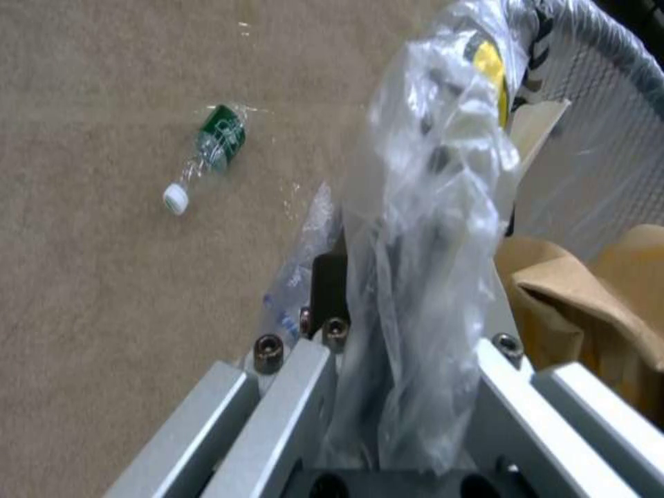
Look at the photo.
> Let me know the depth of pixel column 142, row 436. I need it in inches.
15.2 inches from the camera.
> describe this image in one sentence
A metal gripper with clear plastic bunched between its jaws is above a brown floor, with an empty bottle with a green label lying to the left and a mesh bin holding brown paper to the right.
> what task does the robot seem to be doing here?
It looks like the robot is picking up litter from the floor.
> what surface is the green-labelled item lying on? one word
Floor
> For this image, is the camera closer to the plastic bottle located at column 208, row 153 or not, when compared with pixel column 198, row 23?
yes
